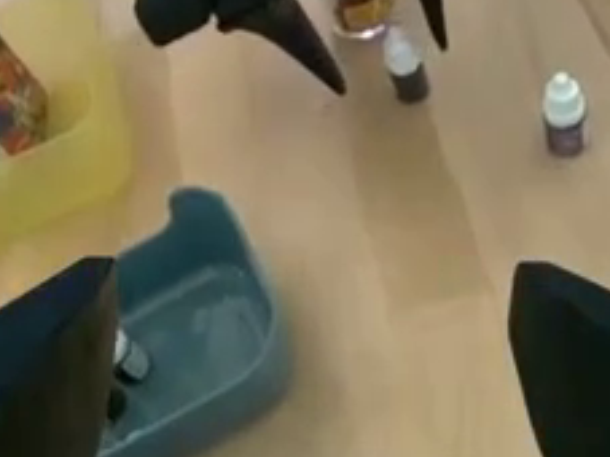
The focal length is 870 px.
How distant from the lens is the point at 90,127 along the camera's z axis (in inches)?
17.30

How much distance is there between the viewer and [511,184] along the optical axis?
1.400 feet

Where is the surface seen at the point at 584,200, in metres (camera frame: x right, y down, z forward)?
(0.128, -0.014, 0.413)

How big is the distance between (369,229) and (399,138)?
2.17 inches

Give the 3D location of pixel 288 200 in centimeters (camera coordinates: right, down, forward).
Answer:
(-0.9, -1.5, 45.9)

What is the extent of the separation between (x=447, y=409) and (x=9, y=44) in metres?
0.34

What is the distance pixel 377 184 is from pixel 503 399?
0.410ft

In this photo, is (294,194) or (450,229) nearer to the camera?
(450,229)

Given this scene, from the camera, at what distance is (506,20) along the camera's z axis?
1.564 feet

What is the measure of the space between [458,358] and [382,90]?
158 mm

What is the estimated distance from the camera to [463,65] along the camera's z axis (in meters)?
0.47

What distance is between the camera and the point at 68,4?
513 mm

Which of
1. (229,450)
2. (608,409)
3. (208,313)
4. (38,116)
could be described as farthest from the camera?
(38,116)

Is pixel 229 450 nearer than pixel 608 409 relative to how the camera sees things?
No

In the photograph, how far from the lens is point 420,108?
46.3cm

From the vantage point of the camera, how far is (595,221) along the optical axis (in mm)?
406

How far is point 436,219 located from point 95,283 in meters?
0.34

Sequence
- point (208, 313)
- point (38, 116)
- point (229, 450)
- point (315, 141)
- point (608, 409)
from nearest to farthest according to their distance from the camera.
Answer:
1. point (608, 409)
2. point (229, 450)
3. point (208, 313)
4. point (315, 141)
5. point (38, 116)

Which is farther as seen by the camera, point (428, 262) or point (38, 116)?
point (38, 116)

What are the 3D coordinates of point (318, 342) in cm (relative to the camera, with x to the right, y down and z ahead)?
(0.5, 5.2, 41.5)

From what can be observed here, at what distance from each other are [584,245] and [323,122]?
0.498 ft

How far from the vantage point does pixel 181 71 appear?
0.53m

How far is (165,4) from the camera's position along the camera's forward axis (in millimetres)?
401
